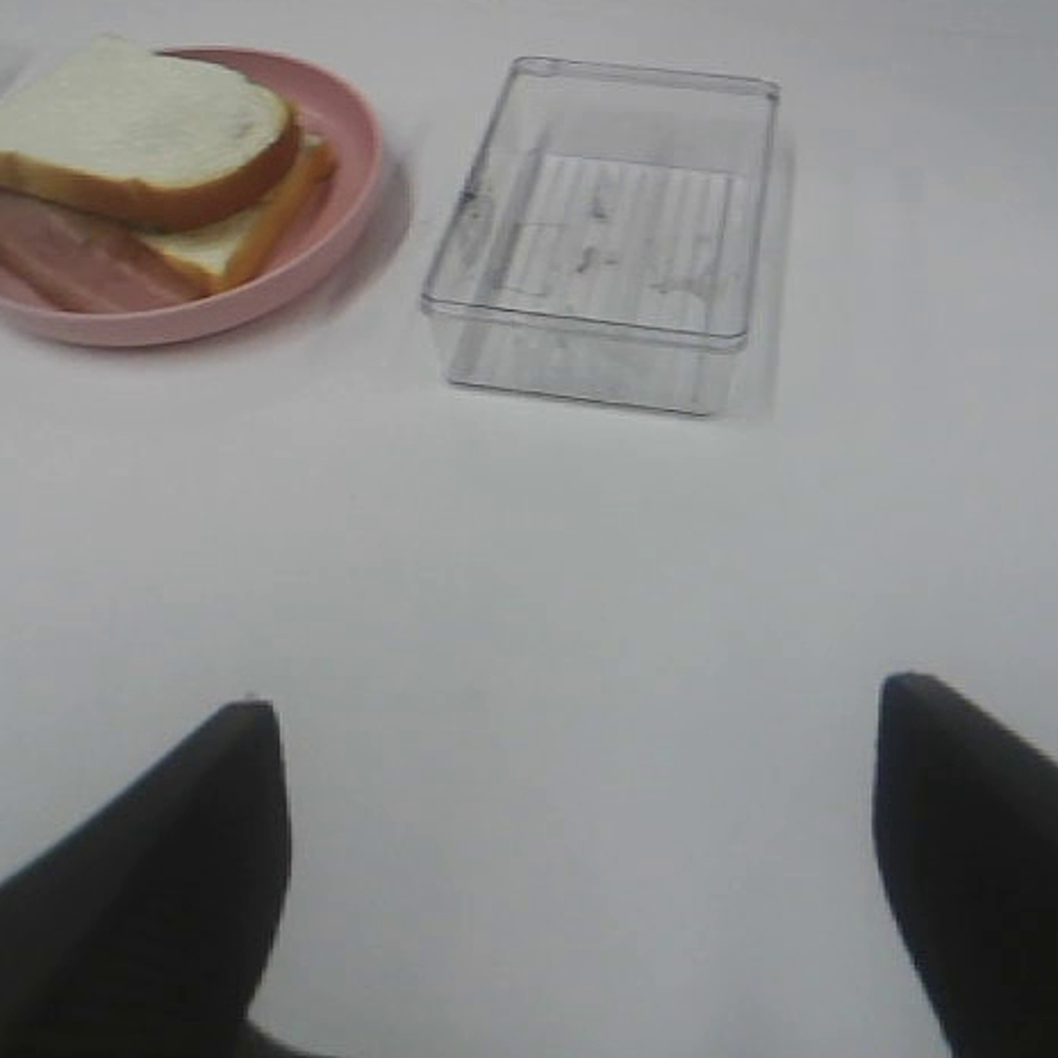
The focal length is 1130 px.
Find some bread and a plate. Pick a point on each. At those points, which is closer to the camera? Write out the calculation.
Bread: at (133, 135), depth ≈ 50.4 cm
Plate: at (333, 112), depth ≈ 57.8 cm
Depths: 50.4 < 57.8
Closer to the camera: bread
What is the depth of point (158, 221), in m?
0.49
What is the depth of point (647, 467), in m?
0.46
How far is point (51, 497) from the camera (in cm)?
44.4
